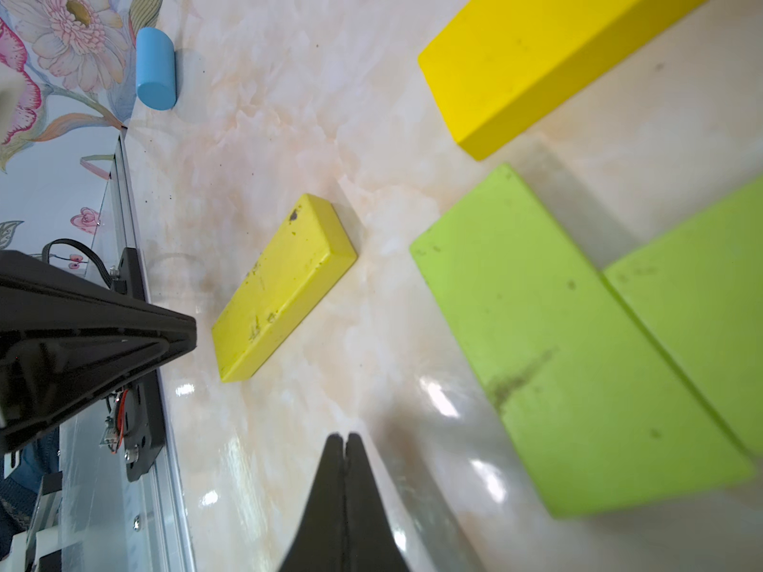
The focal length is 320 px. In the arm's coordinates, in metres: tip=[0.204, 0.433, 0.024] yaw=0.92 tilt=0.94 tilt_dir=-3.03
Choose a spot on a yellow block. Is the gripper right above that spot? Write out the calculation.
Yellow block: at (306, 257)
Spot straight below the gripper: (374, 450)
Gap right in the image ≈ -0.017 m
Gap up in the image ≈ 0.059 m
Image right, in the arm's axes = (cos(yaw), sin(yaw)) = (cos(0.92), sin(0.92)) = (0.606, 0.796)
Image up, in the arm's axes = (-sin(yaw), cos(yaw)) = (-0.796, 0.606)
Move = gap right × image right + gap up × image up = -0.017 × (0.606, 0.796) + 0.059 × (-0.796, 0.606) = (-0.057, 0.022) m
Goal = tip + move = (0.204, 0.433) + (-0.057, 0.022) = (0.147, 0.455) m
Length of the move = √((-0.057)² + 0.022²) = 0.061 m
Lined up (within 0.02 m)? 0.061 ≥ 0.02, so no
